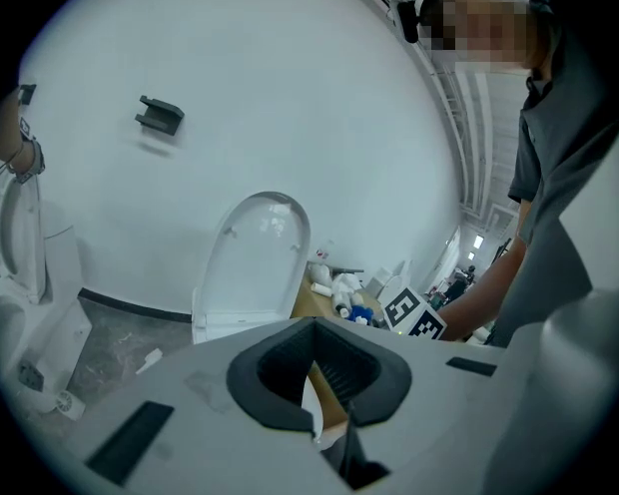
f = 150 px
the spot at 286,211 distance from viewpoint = 526 millimeters
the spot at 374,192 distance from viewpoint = 944 millimeters
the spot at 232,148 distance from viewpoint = 509 millimeters
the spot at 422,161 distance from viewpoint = 1066 millimeters
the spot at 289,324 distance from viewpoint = 95 millimeters
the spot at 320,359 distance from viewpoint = 94 millimeters
